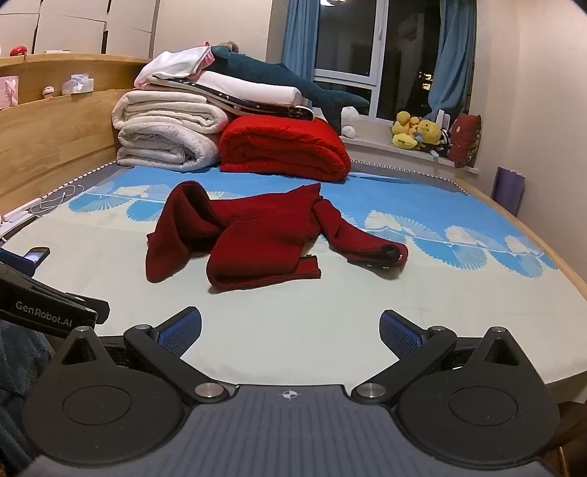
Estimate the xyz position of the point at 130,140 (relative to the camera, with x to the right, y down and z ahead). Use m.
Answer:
(-0.796, -0.531, 1.109)

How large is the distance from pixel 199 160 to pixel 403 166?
1.190m

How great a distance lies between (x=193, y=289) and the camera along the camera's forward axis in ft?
1.529

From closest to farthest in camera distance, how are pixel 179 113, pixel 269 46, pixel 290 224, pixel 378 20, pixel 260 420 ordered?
1. pixel 260 420
2. pixel 290 224
3. pixel 179 113
4. pixel 269 46
5. pixel 378 20

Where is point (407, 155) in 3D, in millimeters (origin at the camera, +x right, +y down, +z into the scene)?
(712, -579, 1526)

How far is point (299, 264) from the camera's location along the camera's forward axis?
0.556 meters

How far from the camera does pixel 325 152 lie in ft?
3.629

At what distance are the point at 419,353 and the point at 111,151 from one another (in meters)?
1.566

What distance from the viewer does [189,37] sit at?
1306 millimetres

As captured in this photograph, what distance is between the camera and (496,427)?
0.036 m

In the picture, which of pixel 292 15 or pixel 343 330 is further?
pixel 292 15

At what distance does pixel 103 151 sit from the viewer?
1.095m

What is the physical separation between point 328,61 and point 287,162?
155.5cm

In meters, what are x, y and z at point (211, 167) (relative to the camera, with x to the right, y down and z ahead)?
(-0.377, -0.383, 1.222)

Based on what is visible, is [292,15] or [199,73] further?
[292,15]

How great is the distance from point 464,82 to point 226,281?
2.421m

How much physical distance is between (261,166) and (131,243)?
719mm

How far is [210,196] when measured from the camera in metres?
0.892

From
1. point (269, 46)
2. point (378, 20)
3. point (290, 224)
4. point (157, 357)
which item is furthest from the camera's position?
point (378, 20)

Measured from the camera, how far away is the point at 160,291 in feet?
1.477

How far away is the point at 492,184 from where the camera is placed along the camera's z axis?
53.95 inches

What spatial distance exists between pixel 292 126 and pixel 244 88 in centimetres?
31.7

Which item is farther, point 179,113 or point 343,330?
point 179,113
